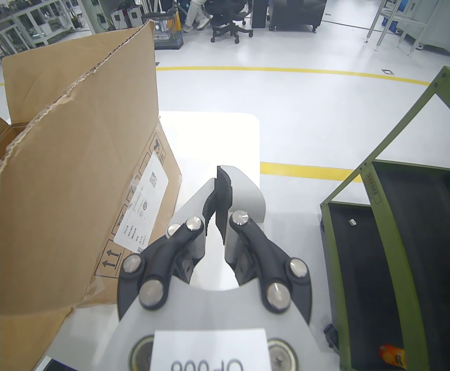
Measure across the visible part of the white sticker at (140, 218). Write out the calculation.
True size ≈ 12.8 cm
Opposite edges: (127, 249), (162, 168)
Size in the image = √((162 − 127)² + (249 − 168)²) = 88 px
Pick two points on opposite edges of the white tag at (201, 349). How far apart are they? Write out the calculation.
True size ≈ 3.3 cm
Opposite edges: (152, 349), (268, 349)
Size in the image = 268 − 152 = 116 px
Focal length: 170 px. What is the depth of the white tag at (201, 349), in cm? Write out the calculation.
Depth = focal length × true size / size in the image = 170 × 3.3 / 116 = 4.8 cm
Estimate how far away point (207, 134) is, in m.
0.452
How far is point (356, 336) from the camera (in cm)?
55.8
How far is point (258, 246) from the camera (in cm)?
7.6
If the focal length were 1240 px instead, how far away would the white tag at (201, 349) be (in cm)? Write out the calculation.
Depth = focal length × true size / size in the image = 1240 × 3.3 / 116 = 35.3 cm
